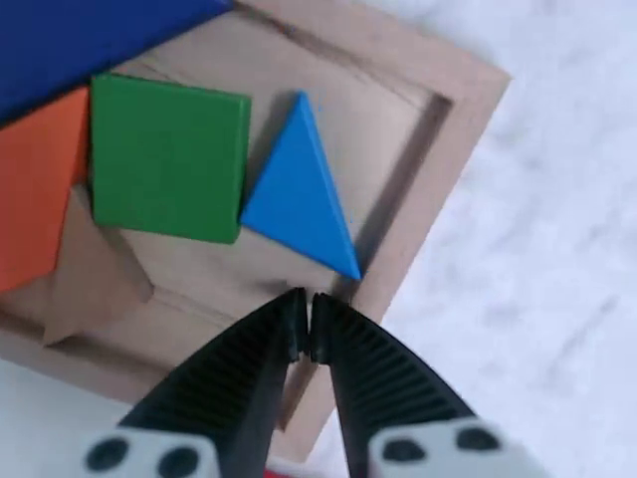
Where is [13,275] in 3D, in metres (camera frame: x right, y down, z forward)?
(-0.085, 0.010, 0.120)

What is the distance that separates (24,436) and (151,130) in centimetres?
11.5

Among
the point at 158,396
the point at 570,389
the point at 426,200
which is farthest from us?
the point at 570,389

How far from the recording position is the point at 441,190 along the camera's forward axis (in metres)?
0.109

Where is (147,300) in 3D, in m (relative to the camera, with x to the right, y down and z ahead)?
(-0.051, 0.017, 0.125)

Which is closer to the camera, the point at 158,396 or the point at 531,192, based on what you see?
the point at 158,396

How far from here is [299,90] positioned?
0.346 ft

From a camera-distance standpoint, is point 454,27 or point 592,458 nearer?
point 454,27

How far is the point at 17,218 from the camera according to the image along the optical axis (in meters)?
0.115

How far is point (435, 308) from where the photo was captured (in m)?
0.126

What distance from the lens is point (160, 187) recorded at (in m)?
0.108

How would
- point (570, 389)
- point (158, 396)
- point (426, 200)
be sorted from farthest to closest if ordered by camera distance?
1. point (570, 389)
2. point (426, 200)
3. point (158, 396)

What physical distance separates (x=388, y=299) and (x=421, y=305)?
1.2cm

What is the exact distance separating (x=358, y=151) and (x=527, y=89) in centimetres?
4.2

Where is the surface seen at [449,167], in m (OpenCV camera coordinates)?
(0.029, -0.017, 0.107)

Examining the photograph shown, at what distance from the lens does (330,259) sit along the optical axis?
116mm

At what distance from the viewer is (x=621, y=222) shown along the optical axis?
11.6 centimetres

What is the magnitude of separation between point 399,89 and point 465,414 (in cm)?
7.1

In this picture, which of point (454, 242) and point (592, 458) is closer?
point (454, 242)

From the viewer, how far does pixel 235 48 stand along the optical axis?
0.103 meters

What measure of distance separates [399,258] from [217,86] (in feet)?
0.200

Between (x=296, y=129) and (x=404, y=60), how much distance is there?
29mm

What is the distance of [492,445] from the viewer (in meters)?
0.074
